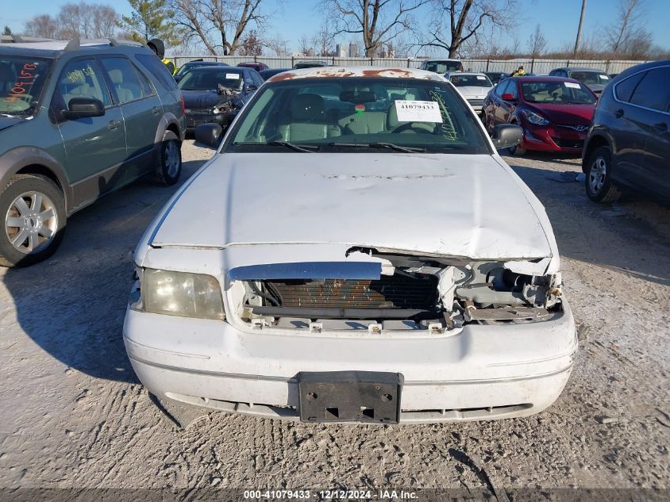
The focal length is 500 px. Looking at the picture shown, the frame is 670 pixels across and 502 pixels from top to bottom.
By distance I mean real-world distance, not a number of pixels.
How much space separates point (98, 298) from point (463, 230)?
9.01 ft

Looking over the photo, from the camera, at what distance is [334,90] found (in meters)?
3.69

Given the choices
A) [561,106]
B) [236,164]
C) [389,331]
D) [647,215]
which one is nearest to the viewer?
[389,331]

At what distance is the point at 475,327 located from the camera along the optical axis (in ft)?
6.61

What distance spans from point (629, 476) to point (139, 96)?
5.97m

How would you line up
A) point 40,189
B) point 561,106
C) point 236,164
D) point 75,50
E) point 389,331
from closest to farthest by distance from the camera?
point 389,331 → point 236,164 → point 40,189 → point 75,50 → point 561,106

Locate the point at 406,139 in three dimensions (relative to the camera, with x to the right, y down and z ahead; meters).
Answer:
(0.48, -0.75, 3.36)

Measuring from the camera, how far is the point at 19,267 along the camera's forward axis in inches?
162

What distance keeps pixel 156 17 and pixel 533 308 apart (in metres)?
44.1

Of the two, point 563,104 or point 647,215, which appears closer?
point 647,215

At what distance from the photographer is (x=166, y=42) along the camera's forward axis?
40.5 metres

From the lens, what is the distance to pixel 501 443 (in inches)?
91.7

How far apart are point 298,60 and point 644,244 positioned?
28978 mm

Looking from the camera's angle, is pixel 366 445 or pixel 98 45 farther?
pixel 98 45

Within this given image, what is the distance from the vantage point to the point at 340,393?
76.2 inches

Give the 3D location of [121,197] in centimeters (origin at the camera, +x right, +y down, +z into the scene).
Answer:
(-266, -67, 624)

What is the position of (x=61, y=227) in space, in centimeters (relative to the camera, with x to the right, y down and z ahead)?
(-239, -21, 438)

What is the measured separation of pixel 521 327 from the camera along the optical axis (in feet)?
6.64

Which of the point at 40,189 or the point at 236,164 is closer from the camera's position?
the point at 236,164

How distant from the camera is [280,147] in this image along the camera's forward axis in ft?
10.7

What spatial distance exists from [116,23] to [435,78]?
45226 millimetres

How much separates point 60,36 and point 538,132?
5850 cm

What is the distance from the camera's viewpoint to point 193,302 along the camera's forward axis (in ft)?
6.91
